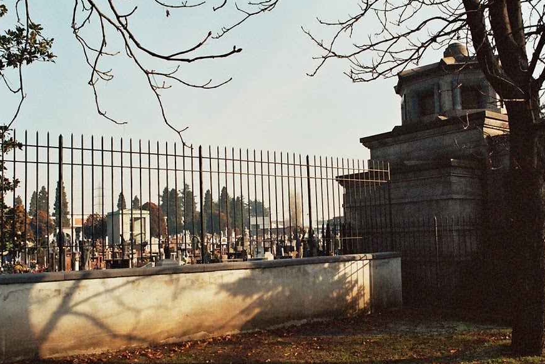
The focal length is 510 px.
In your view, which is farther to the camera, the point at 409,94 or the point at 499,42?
the point at 409,94

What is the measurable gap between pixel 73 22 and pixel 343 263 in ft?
26.4

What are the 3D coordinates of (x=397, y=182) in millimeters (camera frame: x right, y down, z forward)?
(3450, 29, 14052)

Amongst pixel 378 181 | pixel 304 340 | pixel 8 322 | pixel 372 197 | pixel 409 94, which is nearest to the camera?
pixel 8 322

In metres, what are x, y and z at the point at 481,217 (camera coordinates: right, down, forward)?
(5.56, 0.94, 13.58)

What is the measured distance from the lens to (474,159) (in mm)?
14251

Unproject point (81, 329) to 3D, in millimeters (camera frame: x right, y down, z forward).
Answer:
(-2809, 2172, 7336)

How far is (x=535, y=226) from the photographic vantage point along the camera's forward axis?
23.4ft

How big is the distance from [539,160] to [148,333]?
6413mm

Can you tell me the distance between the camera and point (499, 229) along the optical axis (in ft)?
38.7

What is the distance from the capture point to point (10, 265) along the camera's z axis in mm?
10952

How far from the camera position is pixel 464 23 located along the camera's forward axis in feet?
24.5

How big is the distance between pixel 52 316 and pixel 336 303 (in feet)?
18.5

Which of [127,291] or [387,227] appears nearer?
[127,291]

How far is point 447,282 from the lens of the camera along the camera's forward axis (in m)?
12.7

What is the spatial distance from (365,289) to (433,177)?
12.7 feet

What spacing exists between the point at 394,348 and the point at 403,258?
5762mm

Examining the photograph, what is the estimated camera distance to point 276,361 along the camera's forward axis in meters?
7.07

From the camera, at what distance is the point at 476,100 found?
1837 centimetres

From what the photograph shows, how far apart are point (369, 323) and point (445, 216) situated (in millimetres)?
4307

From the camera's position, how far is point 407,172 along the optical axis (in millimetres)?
13773

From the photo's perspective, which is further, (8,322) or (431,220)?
(431,220)

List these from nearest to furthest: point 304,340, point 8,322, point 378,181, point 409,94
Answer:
point 8,322 → point 304,340 → point 378,181 → point 409,94
